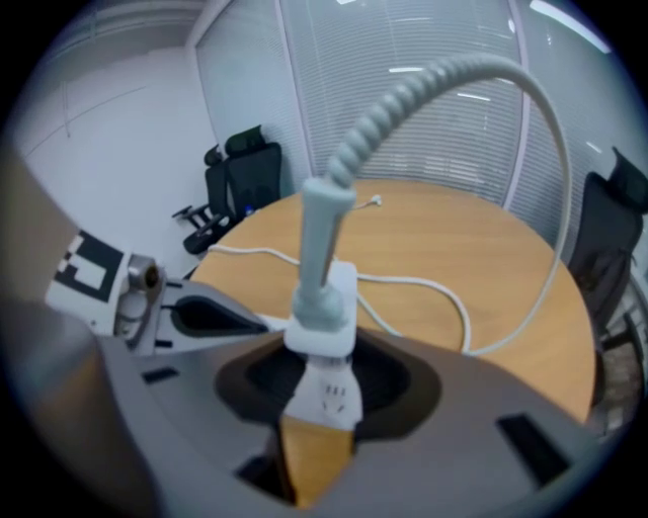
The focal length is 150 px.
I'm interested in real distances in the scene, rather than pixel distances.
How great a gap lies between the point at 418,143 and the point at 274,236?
726 mm

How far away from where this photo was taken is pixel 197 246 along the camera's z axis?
111.4cm

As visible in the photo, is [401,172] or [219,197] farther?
[219,197]

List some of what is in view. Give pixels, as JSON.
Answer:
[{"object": "charger", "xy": [327, 303]}, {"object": "strip", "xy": [329, 394]}]

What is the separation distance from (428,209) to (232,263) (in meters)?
0.539

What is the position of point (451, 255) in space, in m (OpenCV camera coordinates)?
(0.231, 0.001, 0.240)

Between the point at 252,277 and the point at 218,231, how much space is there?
134.2 cm

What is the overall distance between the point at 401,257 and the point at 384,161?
0.650 metres

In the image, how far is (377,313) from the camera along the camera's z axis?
0.182 metres

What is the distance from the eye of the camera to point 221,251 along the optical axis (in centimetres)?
36.1

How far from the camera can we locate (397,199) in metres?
0.465

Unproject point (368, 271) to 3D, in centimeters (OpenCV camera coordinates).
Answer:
(6.5, 2.7, 24.0)

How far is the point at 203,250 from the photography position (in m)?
1.158

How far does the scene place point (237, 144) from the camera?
2.806 ft

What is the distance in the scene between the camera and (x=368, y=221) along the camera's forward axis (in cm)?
36.9

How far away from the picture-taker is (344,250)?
28.9 cm

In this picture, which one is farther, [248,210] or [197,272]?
[248,210]

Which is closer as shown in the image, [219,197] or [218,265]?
[218,265]
